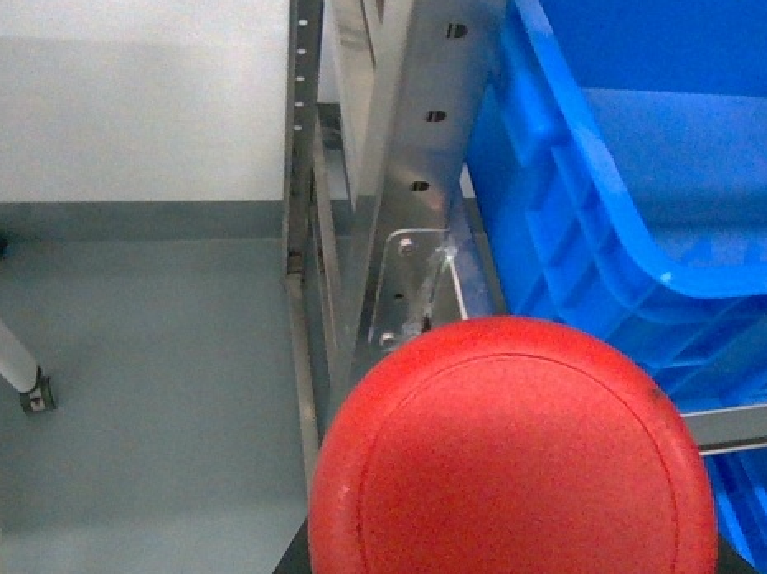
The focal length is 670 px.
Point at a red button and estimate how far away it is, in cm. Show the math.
Location: (508, 502)
Endpoints: (312, 491), (711, 491)
Apparent span = 711 - 312 = 399 px
Actual span ≈ 3.7 cm
Distance from the camera = focal length * actual span / apparent span = 670 * 3.7 / 399 = 6.2 cm
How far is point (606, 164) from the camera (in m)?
0.305
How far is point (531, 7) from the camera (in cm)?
36.7
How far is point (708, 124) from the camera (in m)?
0.612
